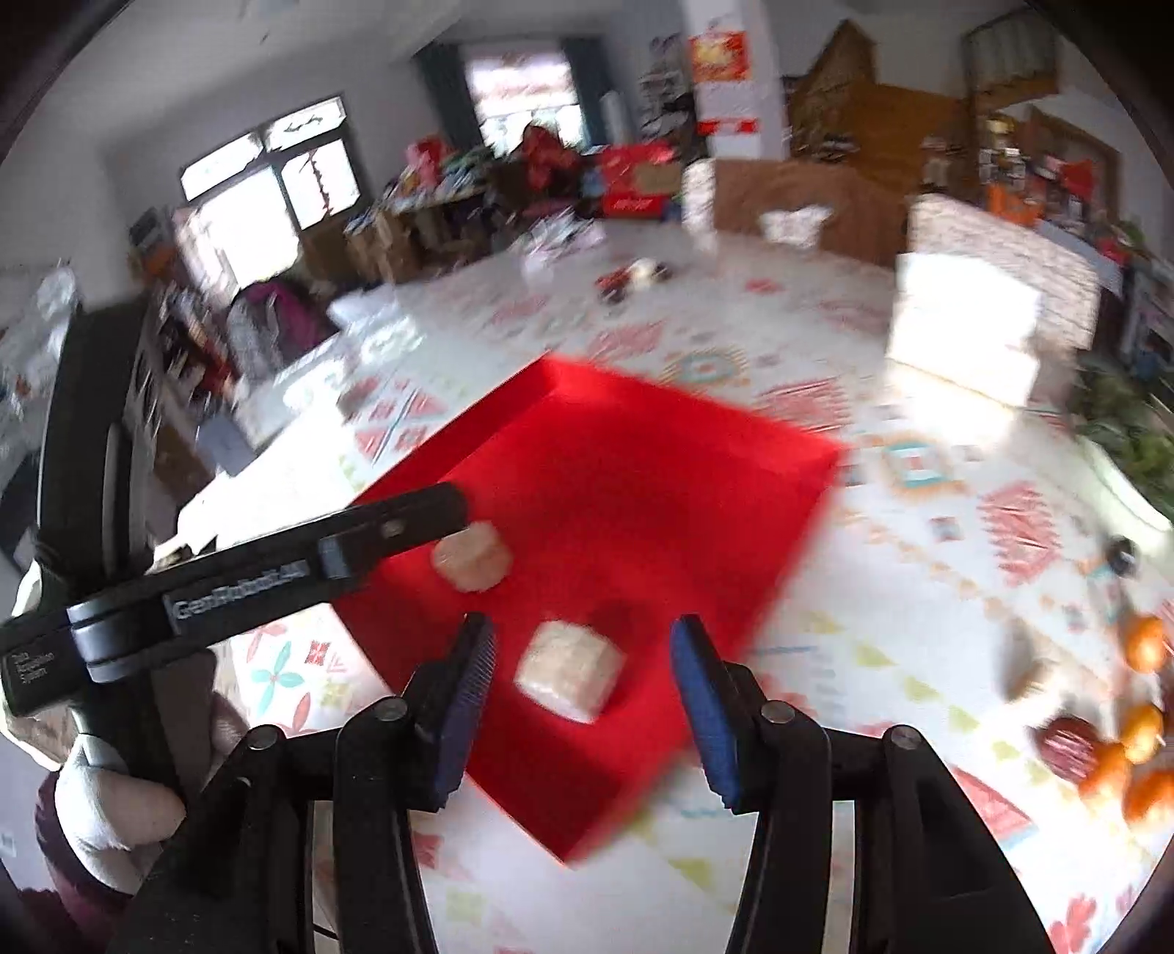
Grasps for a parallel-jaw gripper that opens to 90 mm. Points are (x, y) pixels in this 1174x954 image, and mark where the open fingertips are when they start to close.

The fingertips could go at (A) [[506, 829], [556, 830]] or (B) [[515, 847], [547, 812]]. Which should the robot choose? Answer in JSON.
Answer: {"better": "B", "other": "blocked"}

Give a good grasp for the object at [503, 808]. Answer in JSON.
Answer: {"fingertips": [[484, 862], [567, 784]]}

